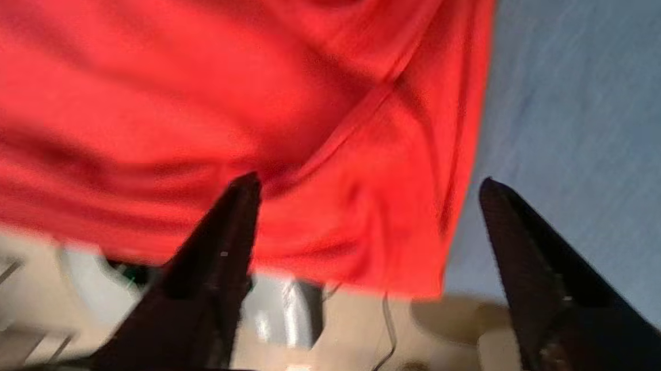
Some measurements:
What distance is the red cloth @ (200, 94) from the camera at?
About 13.9 centimeters

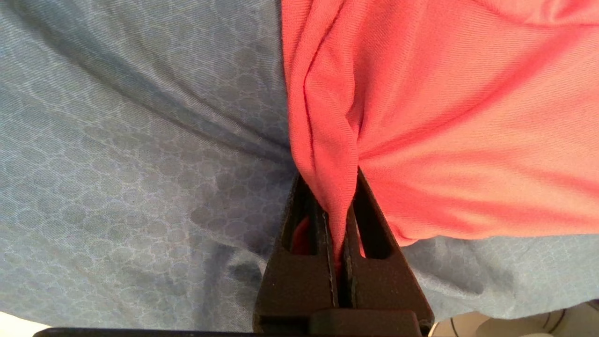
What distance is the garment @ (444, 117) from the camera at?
About 11.2 centimeters

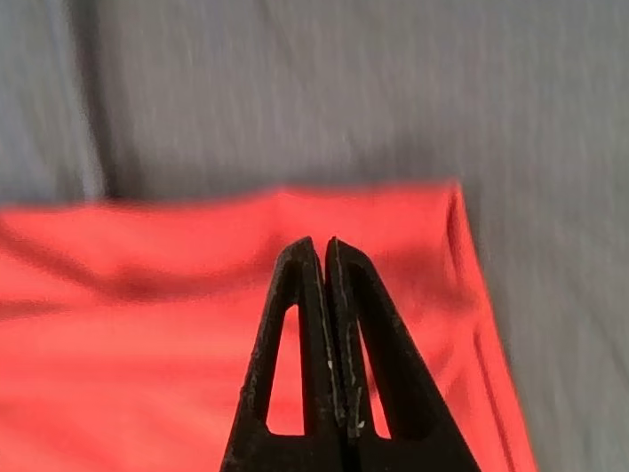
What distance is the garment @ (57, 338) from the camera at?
About 17.6 centimeters

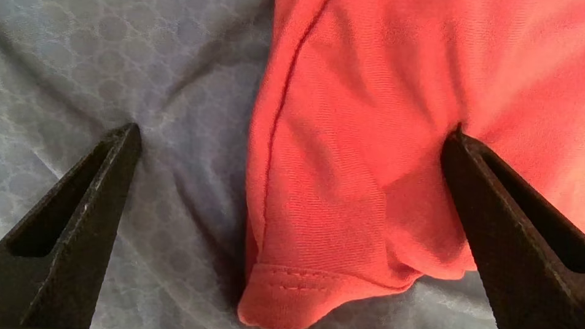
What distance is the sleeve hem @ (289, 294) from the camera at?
About 11.4 centimeters

